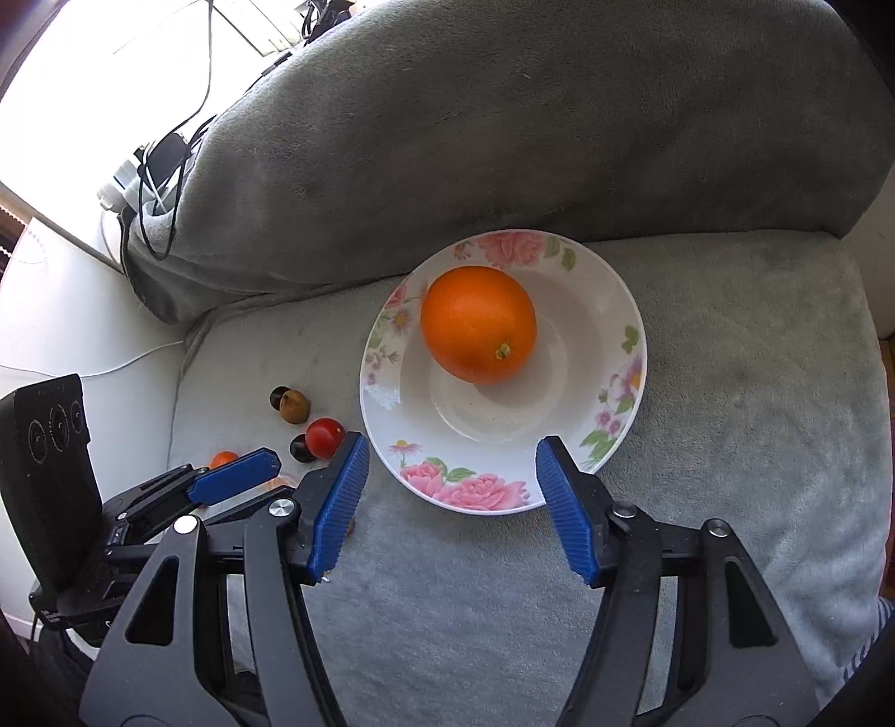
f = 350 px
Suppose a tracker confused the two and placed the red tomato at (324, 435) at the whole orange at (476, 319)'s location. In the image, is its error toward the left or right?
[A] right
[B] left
A
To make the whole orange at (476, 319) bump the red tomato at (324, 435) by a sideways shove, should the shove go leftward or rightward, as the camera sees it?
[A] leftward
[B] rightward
A
